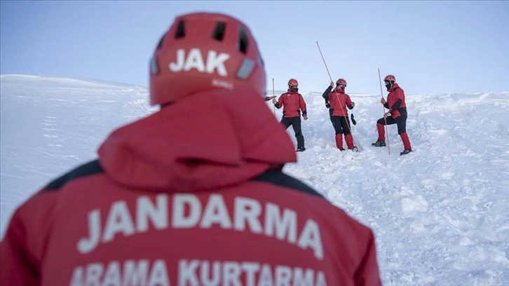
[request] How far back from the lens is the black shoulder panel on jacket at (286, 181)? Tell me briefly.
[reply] Roughly 1.46 m from the viewpoint.
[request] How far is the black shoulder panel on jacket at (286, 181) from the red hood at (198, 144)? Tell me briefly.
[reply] Looks like 0.19 m.
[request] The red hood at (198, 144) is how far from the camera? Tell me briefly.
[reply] Somewhere near 1.40 m.
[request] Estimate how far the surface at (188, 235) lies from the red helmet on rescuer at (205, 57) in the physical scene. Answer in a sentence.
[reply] They're about 0.37 m apart.
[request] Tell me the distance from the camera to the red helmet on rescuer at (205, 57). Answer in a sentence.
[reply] The red helmet on rescuer at (205, 57) sits about 1.51 m away.
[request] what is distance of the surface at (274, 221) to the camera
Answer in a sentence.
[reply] It's roughly 1.42 m from the lens.
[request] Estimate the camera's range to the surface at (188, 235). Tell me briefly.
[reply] Depth: 1.40 m.
